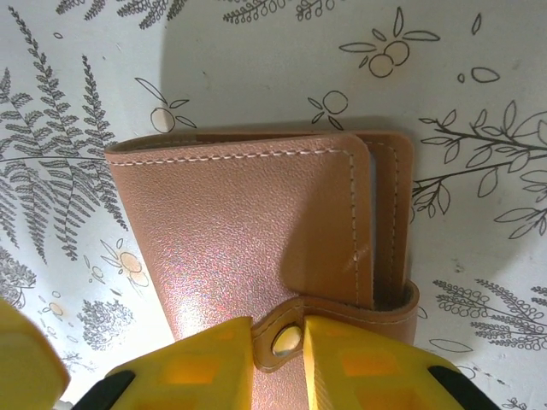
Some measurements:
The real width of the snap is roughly 0.010 m.
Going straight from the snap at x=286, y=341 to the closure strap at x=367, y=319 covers 0.022 m.
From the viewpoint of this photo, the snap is 0.088 m away.
